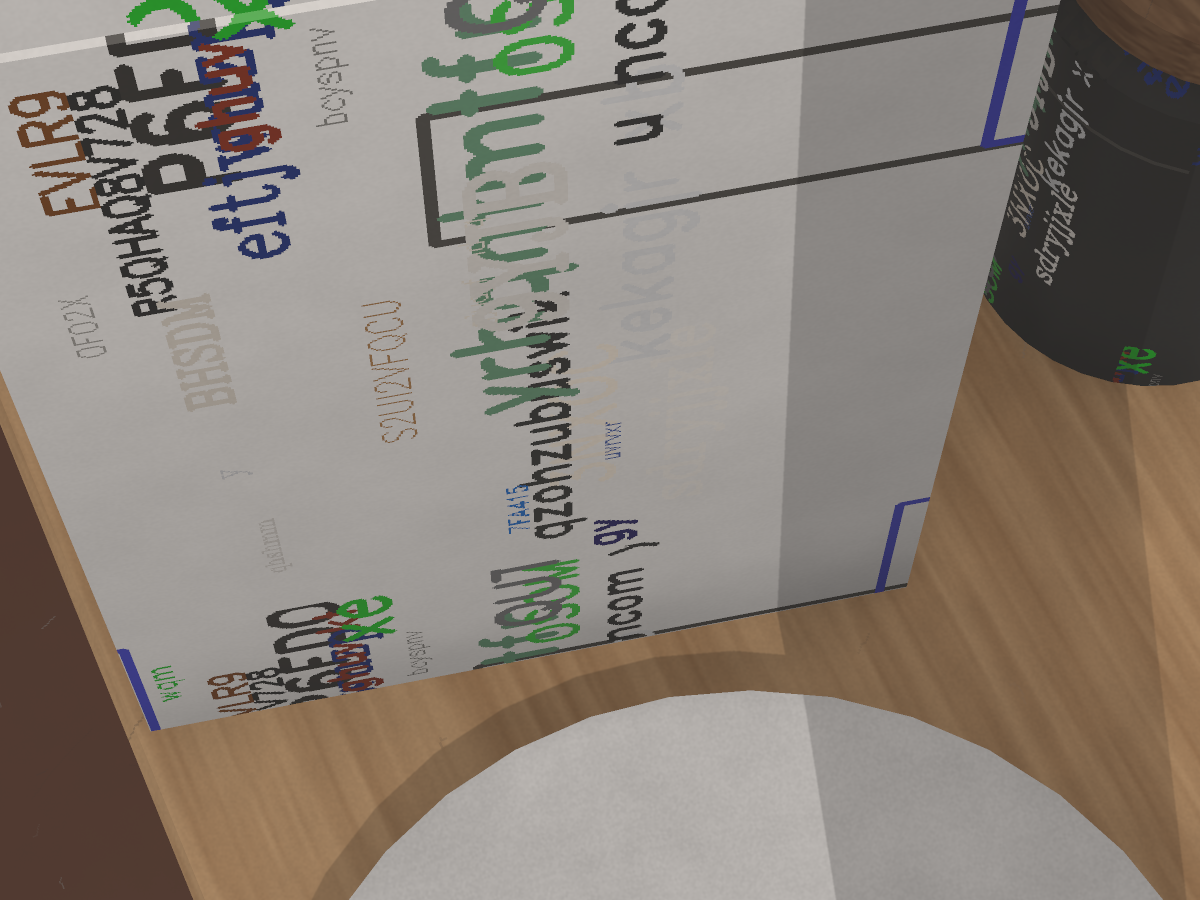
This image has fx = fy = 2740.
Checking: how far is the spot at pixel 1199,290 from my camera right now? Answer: Approx. 52.2 cm
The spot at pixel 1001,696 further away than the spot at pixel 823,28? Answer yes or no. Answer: Yes
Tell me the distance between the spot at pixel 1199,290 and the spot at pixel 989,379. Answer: Approx. 5.7 cm
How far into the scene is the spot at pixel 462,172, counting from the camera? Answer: Approx. 37.3 cm
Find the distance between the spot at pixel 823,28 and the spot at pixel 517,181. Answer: Approx. 4.8 cm
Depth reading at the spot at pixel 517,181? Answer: Approx. 37.8 cm
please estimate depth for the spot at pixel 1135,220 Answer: Approx. 50.4 cm
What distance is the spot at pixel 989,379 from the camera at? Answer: Approx. 56.5 cm
